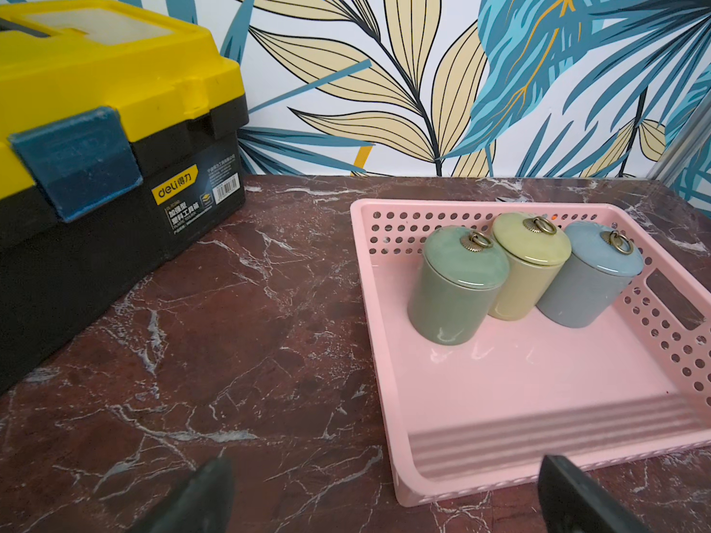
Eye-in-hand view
(1) Does the olive-green tea canister near (x=463, y=272) have to move left or right to be centred horizontally in the picture?
A: right
B: left
Solution: B
(2) Compared with the yellow-green canister near (x=534, y=245), which side is the pink basket near (x=659, y=381) on in the image, left or right?
A: left
B: right
Solution: B
(3) Looking at the frame, which way is the yellow-green canister near (x=534, y=245) from the pink basket near (x=659, y=381), up or down?
A: down
B: up
Solution: B
(4) Is the olive-green tea canister near (x=463, y=272) broader than 2.9cm?
A: Yes
B: No
Solution: A
(5) In the displayed image, does the olive-green tea canister near (x=463, y=272) lie down or up relative to the pink basket near (x=659, y=381)?
A: up
B: down
Solution: A
